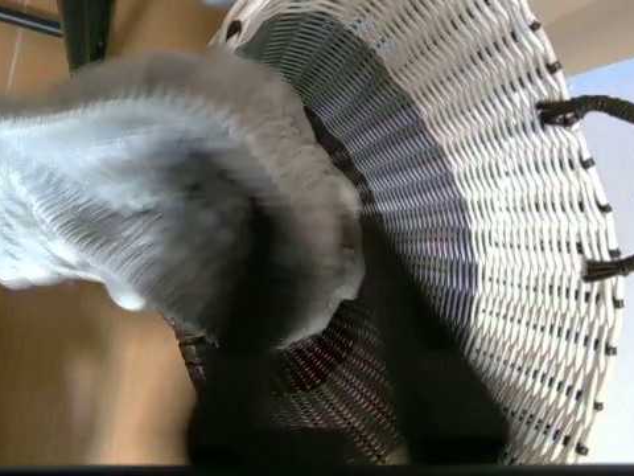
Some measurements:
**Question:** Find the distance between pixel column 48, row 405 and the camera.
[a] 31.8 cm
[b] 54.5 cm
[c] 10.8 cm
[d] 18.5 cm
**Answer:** b

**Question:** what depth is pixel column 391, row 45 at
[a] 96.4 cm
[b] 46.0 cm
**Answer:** b

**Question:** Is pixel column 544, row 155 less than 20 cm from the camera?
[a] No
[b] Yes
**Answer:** a

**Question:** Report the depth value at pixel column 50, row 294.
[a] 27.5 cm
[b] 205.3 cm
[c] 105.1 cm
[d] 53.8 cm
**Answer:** d

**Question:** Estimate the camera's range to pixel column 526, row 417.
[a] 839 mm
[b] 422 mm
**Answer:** b

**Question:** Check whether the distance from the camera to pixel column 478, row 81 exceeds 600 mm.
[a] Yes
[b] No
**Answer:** b

